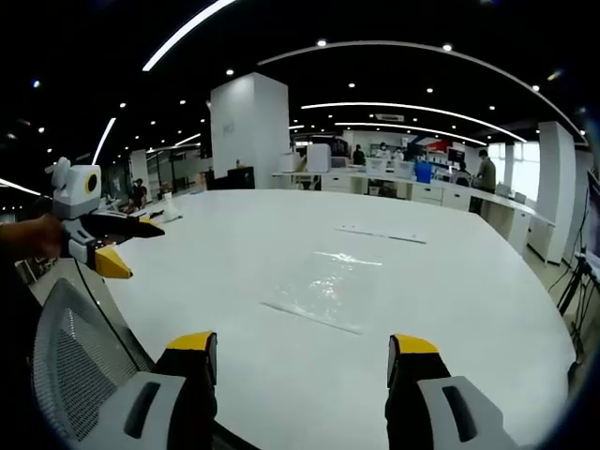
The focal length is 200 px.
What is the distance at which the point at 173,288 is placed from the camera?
34.8 centimetres

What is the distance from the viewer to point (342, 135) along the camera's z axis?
196.29 inches

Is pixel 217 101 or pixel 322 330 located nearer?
pixel 322 330

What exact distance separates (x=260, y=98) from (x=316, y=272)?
2721 millimetres

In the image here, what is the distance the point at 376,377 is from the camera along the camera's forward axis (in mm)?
183

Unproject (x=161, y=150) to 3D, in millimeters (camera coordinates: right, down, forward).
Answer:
(-4148, -2620, 4413)

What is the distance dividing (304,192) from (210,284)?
3.135 feet

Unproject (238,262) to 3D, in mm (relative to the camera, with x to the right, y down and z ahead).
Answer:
(-147, 57, 453)

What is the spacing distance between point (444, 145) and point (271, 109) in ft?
19.16

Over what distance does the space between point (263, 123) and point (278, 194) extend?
183.0 centimetres

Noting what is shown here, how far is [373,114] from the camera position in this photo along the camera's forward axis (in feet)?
14.62

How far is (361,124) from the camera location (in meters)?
4.80

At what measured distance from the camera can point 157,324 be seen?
0.25m

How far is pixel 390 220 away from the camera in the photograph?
702 millimetres

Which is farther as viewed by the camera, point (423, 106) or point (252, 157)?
point (423, 106)

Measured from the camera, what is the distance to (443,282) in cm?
33.6

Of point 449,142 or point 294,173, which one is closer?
point 294,173
